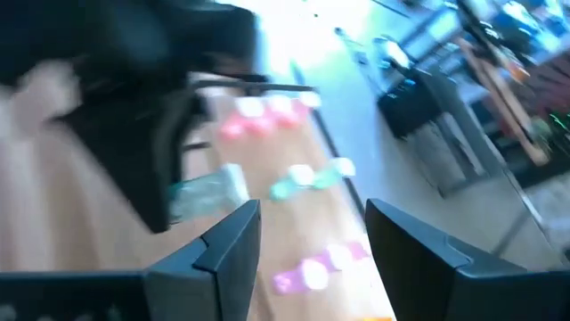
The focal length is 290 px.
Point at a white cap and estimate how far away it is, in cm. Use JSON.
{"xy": [301, 174], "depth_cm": 33.5}
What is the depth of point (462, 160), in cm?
299.0
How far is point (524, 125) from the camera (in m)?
2.335
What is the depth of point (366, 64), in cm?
317.5
